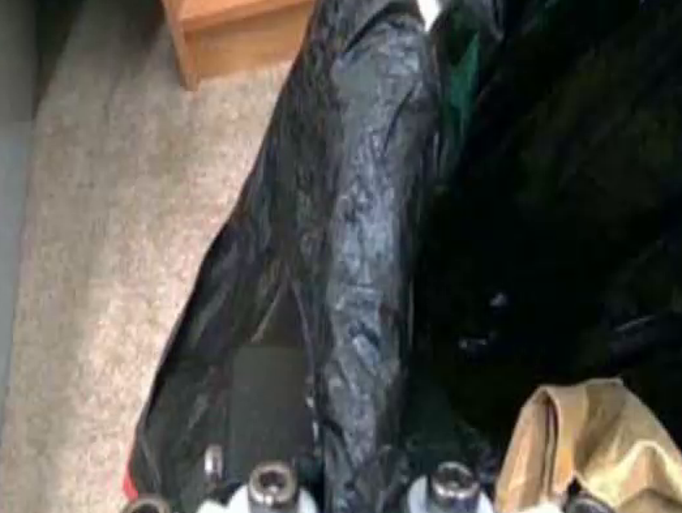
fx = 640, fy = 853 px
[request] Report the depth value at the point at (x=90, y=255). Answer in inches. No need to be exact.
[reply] ~24 in.
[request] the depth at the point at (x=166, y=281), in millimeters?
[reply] ~585 mm.
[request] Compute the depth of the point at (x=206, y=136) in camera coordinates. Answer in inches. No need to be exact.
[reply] ~28 in.
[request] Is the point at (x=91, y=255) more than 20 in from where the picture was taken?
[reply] Yes.
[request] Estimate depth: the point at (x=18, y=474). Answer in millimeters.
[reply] ~482 mm.
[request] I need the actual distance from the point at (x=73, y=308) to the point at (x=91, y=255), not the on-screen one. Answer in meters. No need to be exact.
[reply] ~0.06 m.
